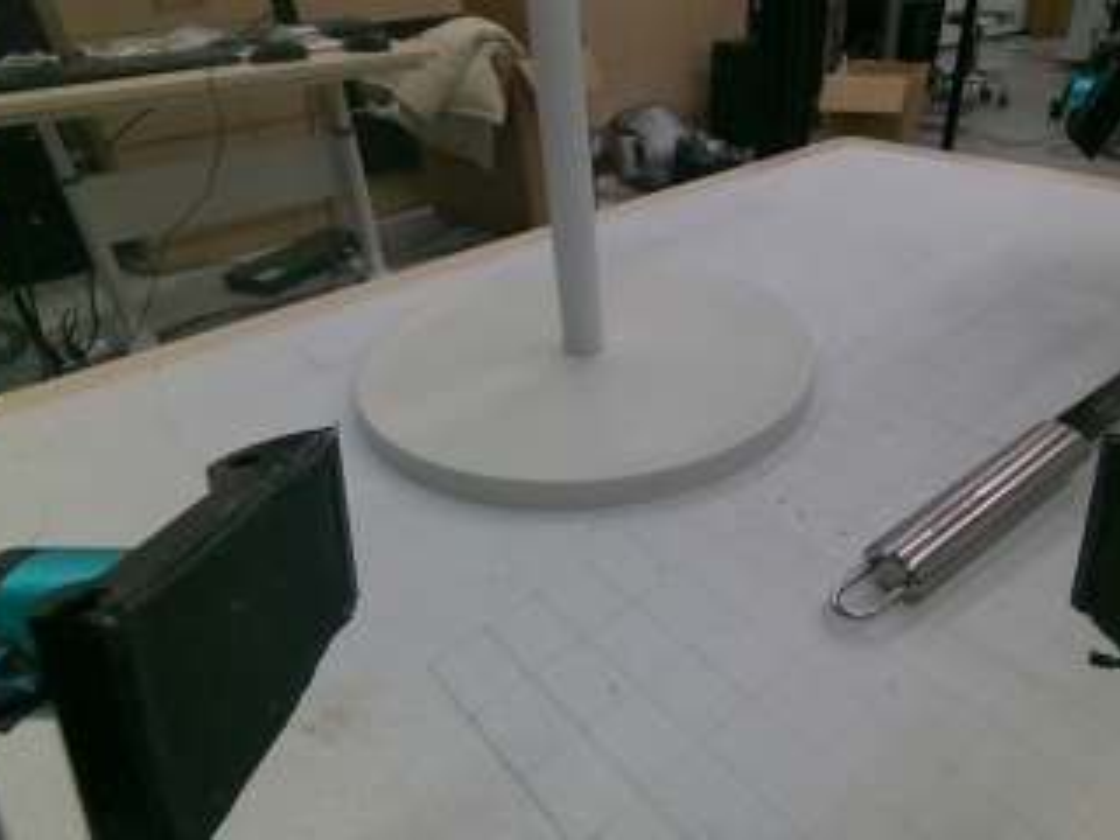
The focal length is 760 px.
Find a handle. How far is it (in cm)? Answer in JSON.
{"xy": [943, 533], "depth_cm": 24.1}
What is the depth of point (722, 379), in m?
0.327
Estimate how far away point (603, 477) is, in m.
0.272
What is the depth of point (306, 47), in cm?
146.9
